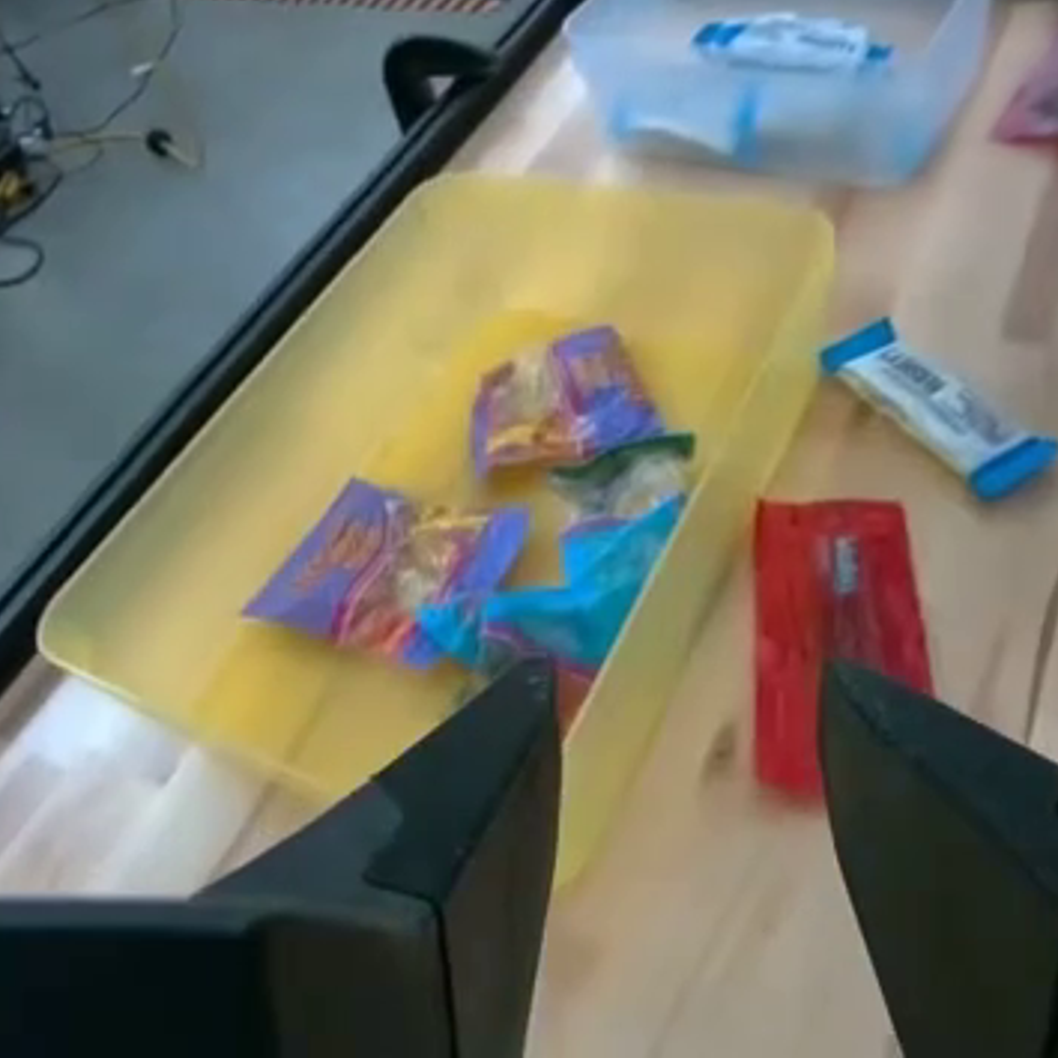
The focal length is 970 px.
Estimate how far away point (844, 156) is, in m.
0.452
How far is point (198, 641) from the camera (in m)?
0.355
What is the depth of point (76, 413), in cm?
192.2
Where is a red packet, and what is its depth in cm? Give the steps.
Position in the image: (838, 596)
Endpoints: (759, 651), (926, 649)
Span in pixels = √((926 - 759)² + (651 - 649)²) = 167 px
Physical span ≈ 5.2 cm
Distance = focal length · physical span / span in pixels = 970 · 5.2 / 167 = 30.2 cm
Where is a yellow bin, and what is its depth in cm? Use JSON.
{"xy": [506, 261], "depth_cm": 43.4}
